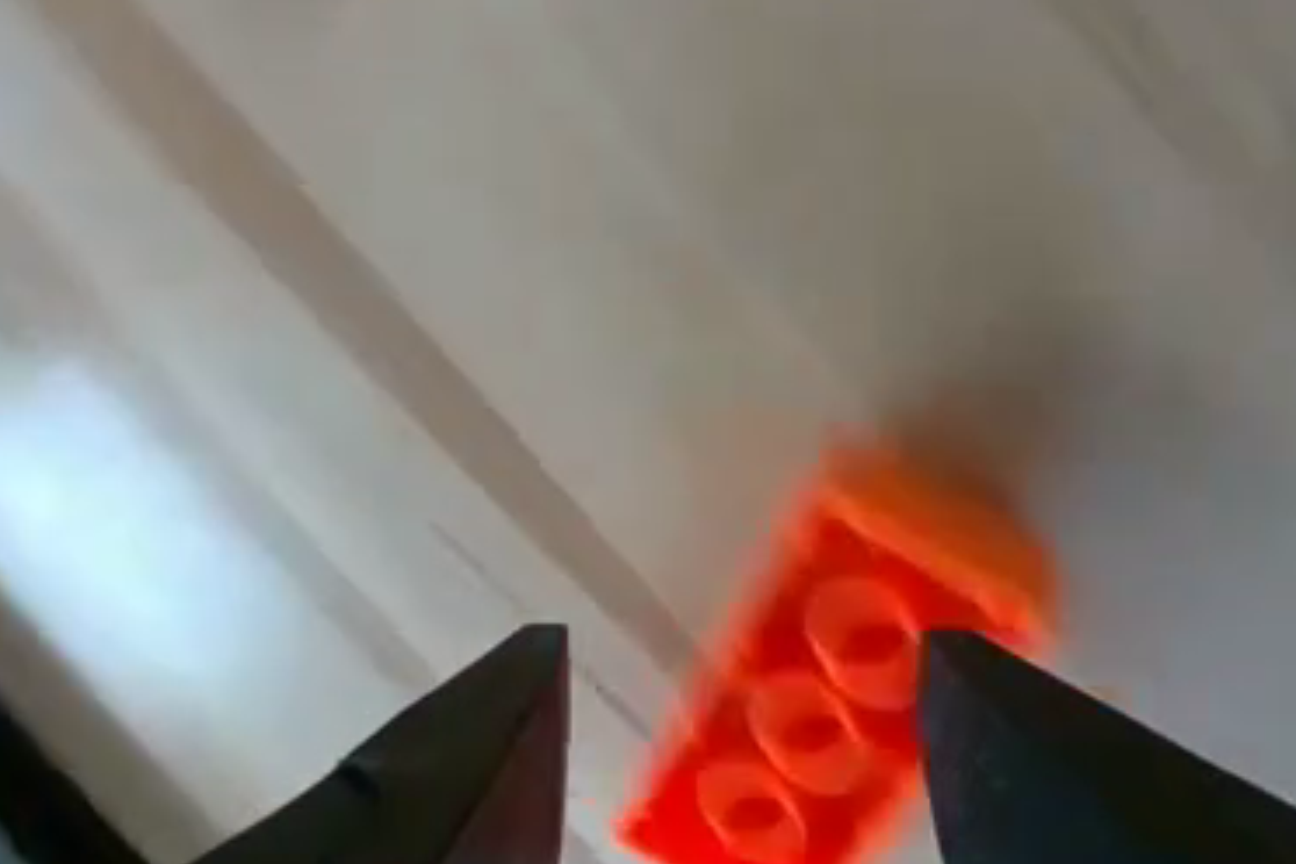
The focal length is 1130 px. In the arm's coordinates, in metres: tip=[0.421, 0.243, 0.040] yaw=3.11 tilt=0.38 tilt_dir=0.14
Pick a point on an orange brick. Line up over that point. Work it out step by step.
Orange brick: at (834, 698)
Spot straight below the gripper: (826, 573)
Gap right in the image ≈ 0.002 m
Gap up in the image ≈ -0.015 m
Image right, in the arm's axes = (cos(yaw), sin(yaw)) = (cos(3.11), sin(3.11)) = (-1.000, 0.032)
Image up, in the arm's axes = (-sin(yaw), cos(yaw)) = (-0.032, -1.000)
Move = gap right · image right + gap up · image up = 0.002 · (-1.000, 0.032) + (-0.015) · (-0.032, -1.000) = (-0.002, 0.015) m
New position = tip + move = (0.421, 0.243) + (-0.002, 0.015) = (0.419, 0.258) m
Distance to move = √((-0.002)² + 0.015²) = 0.015 m
Lined up before moving (within 0.02 m)? 0.015 < 0.02, so yes
